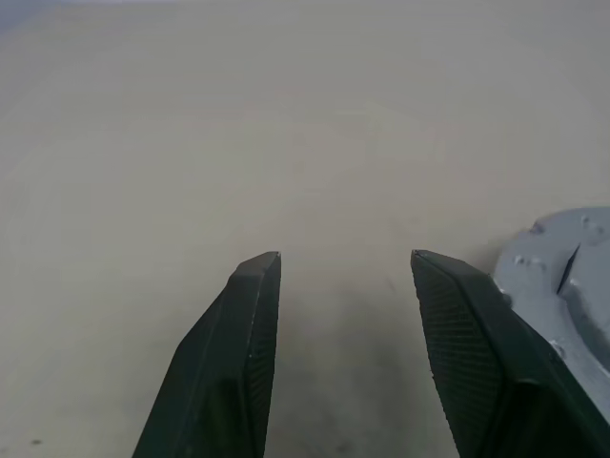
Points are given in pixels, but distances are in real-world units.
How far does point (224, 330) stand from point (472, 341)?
4.3 cm

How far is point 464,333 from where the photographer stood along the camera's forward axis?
6.8cm

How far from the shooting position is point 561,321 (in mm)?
103

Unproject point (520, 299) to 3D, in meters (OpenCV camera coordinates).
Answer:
(0.062, 0.020, 0.108)

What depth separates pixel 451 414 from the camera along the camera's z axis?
0.07 meters

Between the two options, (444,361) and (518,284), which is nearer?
(444,361)

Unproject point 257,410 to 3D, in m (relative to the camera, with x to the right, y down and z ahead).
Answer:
(-0.008, 0.032, 0.066)

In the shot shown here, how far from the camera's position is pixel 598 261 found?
112 mm

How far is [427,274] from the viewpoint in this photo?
8.9 centimetres

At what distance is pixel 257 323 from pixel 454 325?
1.49 inches

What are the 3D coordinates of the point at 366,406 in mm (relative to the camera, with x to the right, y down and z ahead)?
(16, 45, 95)

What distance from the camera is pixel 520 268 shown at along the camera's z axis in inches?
4.51

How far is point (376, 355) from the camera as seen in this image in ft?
0.34

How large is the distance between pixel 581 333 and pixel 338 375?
66 mm

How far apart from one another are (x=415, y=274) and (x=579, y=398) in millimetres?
46

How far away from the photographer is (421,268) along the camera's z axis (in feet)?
0.30

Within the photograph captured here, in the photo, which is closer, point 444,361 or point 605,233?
point 444,361

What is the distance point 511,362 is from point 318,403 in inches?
2.09

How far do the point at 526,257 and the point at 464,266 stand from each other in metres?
0.05

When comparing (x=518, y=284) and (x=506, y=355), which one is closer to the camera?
(x=506, y=355)

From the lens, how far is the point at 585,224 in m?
0.12
